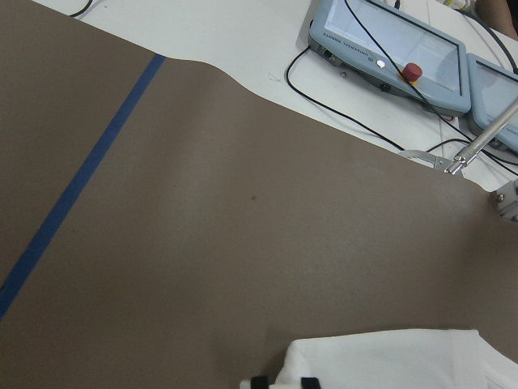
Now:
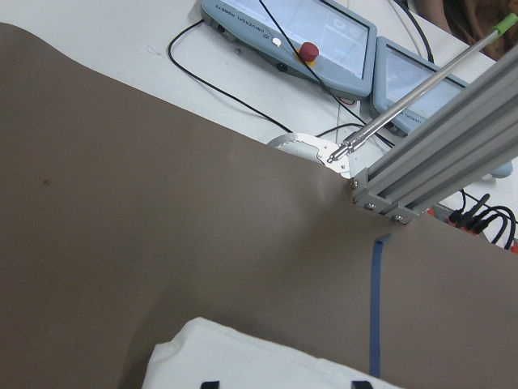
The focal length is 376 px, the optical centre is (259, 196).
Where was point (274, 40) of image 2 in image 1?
[379, 62]
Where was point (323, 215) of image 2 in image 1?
[475, 227]
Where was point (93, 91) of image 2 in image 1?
[270, 118]
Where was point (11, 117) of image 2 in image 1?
[216, 142]
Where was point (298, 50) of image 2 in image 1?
[401, 71]
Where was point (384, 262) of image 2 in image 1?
out of view
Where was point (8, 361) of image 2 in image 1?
[261, 354]
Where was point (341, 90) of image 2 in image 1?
[445, 107]
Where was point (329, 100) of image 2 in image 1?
[430, 117]
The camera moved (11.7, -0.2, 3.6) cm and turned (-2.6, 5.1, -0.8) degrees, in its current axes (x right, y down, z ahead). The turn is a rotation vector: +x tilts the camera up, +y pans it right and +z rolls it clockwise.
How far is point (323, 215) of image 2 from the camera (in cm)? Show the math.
Same point in image 1: (475, 227)
Lens distortion: small
With the camera's turn undone = (475, 227) rotated by (2.6, -5.1, 0.8) degrees = (432, 211)
Shift in x = 432 - 323 = 109 px
Pixels from centre = 432 - 259 = 173 px
Depth = (focal length * move right - pixels from centre * move ahead) / shift = (376 * 11.7 - 173 * 3.6) / 109 = (4399.2 - 622.8) / 109 = 3776.4 / 109 = 34.6 cm
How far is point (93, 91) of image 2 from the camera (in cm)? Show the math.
Same point in image 1: (270, 118)
Lens distortion: small
With the camera's turn undone = (270, 118) rotated by (2.6, -5.1, 0.8) degrees = (238, 100)
Shift in x = 238 - 93 = 145 px
Pixels from centre = 238 - 259 = -21 px
Depth = (focal length * move right - pixels from centre * move ahead) / shift = (376 * 11.7 - (-21) * 3.6) / 145 = (4399.2 - (-75.6)) / 145 = 4474.8 / 145 = 30.9 cm
